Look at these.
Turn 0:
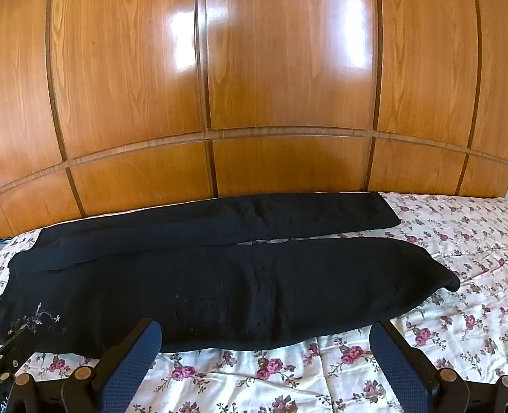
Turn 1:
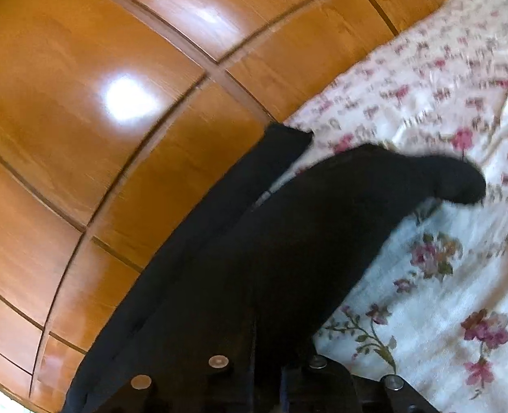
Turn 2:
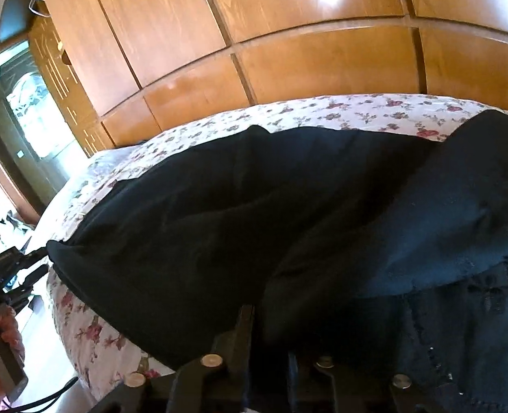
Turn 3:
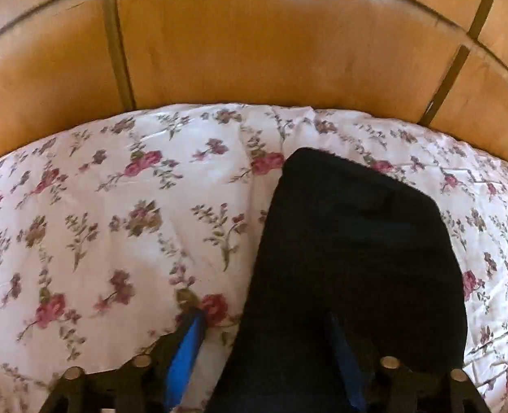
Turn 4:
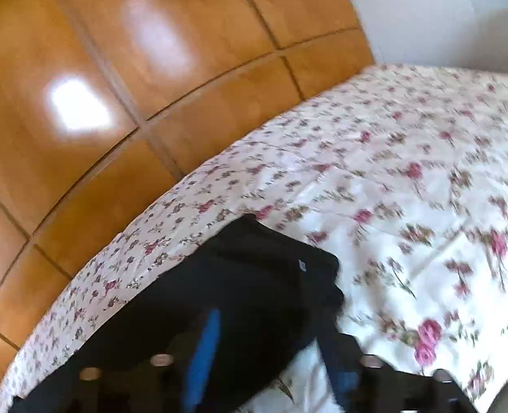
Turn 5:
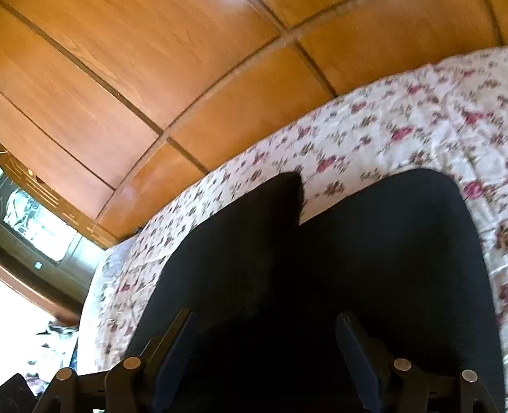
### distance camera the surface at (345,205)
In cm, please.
16.7 cm

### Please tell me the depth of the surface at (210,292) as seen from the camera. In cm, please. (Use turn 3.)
12.5 cm

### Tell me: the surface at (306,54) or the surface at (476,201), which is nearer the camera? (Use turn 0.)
the surface at (306,54)

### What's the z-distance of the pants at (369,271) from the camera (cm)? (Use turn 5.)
13.0 cm

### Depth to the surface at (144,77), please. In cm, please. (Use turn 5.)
49.4 cm

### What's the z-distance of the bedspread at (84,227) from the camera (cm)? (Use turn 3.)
14.5 cm

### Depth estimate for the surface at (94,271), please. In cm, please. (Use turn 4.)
44.3 cm

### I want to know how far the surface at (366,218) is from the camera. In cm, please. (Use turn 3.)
15.5 cm

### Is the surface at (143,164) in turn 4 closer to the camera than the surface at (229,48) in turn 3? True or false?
false

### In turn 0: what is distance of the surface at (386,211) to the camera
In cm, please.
49.3 cm

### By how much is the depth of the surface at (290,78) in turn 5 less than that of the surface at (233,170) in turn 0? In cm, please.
16.3 cm

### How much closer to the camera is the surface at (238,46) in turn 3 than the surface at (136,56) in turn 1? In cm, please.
14.2 cm

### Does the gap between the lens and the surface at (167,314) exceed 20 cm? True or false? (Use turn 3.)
false

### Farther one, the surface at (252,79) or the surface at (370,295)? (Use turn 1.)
the surface at (252,79)

